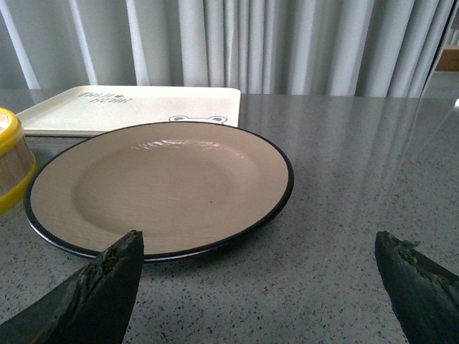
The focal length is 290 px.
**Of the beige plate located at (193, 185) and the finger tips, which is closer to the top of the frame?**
The beige plate located at (193, 185) is nearer the top of the frame than the finger tips.

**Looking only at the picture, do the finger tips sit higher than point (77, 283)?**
Yes.

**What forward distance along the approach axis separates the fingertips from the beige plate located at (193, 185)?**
About 16.2cm along the axis.

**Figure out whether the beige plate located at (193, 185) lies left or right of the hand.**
The answer is left.

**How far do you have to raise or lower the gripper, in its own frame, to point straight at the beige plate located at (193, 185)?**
Move 8.0cm down.

